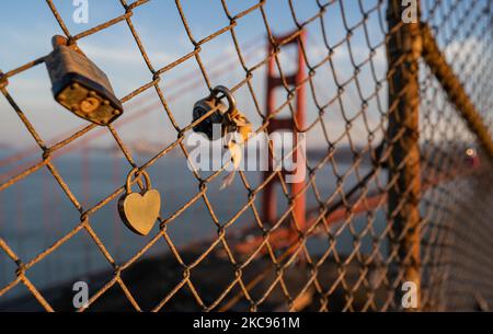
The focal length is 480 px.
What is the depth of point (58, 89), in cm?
27.1
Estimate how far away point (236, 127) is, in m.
0.425
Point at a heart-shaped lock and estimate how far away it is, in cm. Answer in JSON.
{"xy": [139, 206], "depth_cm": 34.7}
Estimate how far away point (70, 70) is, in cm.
27.1
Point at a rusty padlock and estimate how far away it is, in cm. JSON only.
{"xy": [81, 84], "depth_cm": 27.2}
